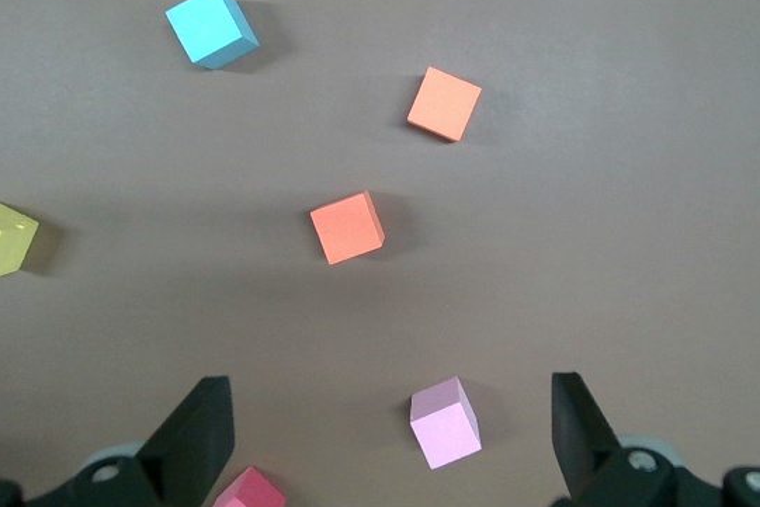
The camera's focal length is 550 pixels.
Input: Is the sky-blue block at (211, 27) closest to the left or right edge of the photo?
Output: left
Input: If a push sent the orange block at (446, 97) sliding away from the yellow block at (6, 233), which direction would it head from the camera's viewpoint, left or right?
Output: right
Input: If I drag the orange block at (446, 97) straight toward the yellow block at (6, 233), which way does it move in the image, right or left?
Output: left
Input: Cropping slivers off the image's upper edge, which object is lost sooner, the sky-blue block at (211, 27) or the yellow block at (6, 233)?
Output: the sky-blue block
